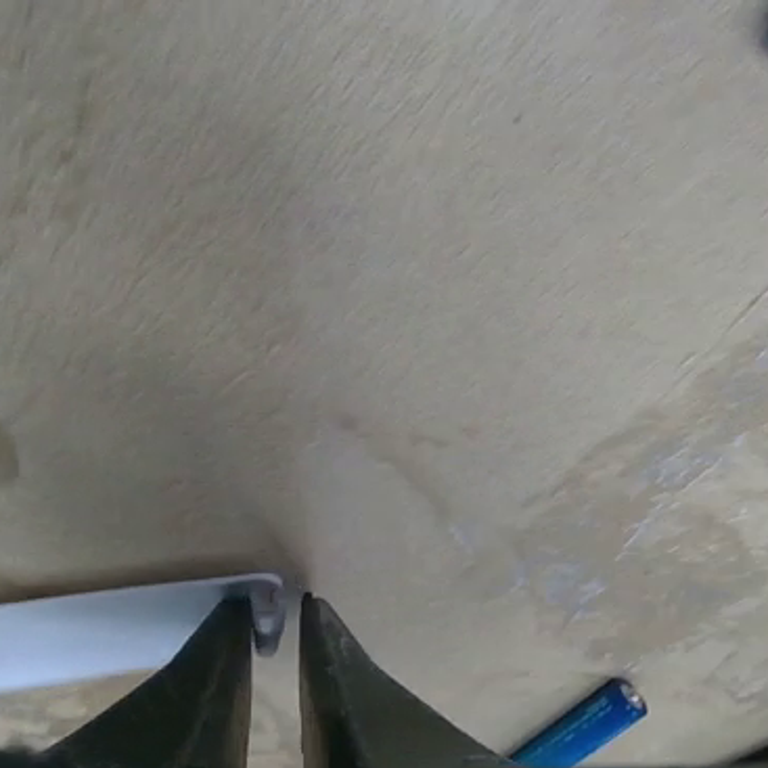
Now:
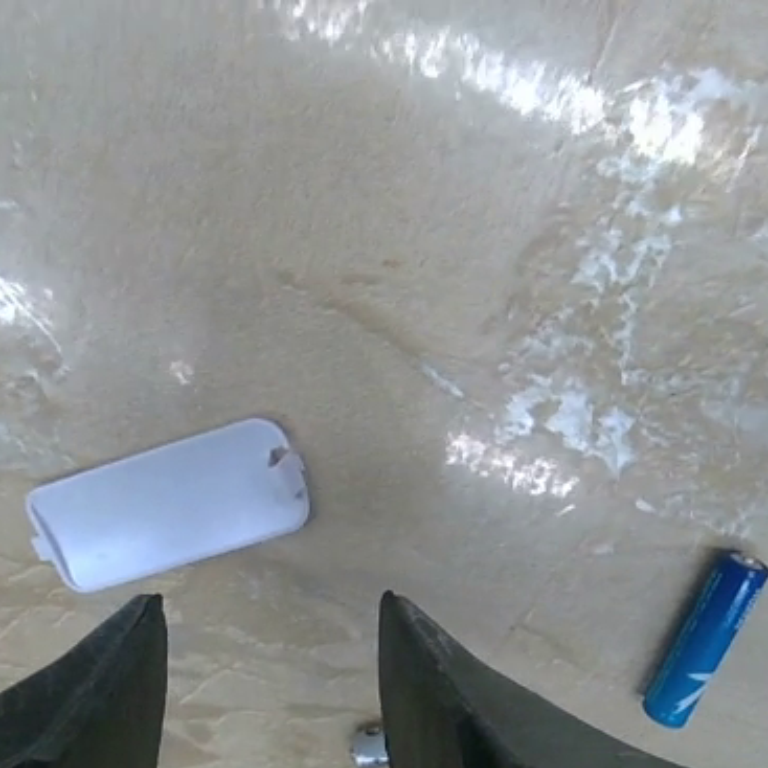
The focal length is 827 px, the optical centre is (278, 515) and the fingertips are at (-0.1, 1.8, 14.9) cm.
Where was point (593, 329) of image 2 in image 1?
[617, 517]
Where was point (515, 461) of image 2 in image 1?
[490, 610]
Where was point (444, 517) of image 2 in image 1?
[403, 647]
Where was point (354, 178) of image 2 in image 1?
[478, 341]
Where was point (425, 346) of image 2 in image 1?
[462, 509]
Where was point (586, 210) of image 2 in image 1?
[674, 420]
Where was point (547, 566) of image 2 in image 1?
[472, 682]
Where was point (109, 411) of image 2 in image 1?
[66, 524]
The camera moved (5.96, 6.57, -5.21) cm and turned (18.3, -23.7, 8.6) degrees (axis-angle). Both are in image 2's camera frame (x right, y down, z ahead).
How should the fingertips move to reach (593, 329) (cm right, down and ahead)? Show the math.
Same point in image 1: (617, 517)
Lens distortion: small
Corrected for the turn = (617, 517) rotated by (-18.3, 23.7, -8.6) degrees = (1191, 736)
Shift in x = 1191 − 593 = 598 px
Pixels from centre = 1191 − 278 = 913 px
Depth = (focal length × move right − pixels from centre × move ahead) ÷ shift = (827 × 5.96 − 913 × (-5.21)) ÷ 598 = (4928.92 − (-4756.73)) ÷ 598 = 9685.65 ÷ 598 = 16.2 cm
Right of the camera = (x − centre x) × depth ÷ focal length = (593 − 278) × 16.2 ÷ 827 = 6.2 cm
Down from the camera = (y − centre y) × depth ÷ focal length = (329 − 515) × 16.2 ÷ 827 = -3.6 cm
Offset = (right, down, depth) − fingertips = (6.2, -3.6, 16.2) − (-0.1, 1.8, 14.9) = (6.3, -5.4, 1.3) cm
Between the fingers? no
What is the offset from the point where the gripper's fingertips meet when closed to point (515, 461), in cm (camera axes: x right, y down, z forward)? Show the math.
Same point in image 1: (490, 610)
Lens distortion: small
Corrected for the turn = (490, 610) rotated by (-18.3, 23.7, -8.6) degrees = (1020, 885)
Shift in x = 1020 − 515 = 505 px
Pixels from centre = 1020 − 278 = 742 px
Depth = (focal length × move right − pixels from centre × move ahead) ÷ shift = (827 × 5.96 − 742 × (-5.21)) ÷ 505 = (4928.92 − (-3865.82)) ÷ 505 = 8794.74 ÷ 505 = 17.4 cm
Right of the camera = (x − centre x) × depth ÷ focal length = (515 − 278) × 17.4 ÷ 827 = 5.0 cm
Down from the camera = (y − centre y) × depth ÷ focal length = (461 − 515) × 17.4 ÷ 827 = -1.1 cm
Offset = (right, down, depth) − fingertips = (5.0, -1.1, 17.4) − (-0.1, 1.8, 14.9) = (5.1, -2.9, 2.5) cm
Between the fingers? no
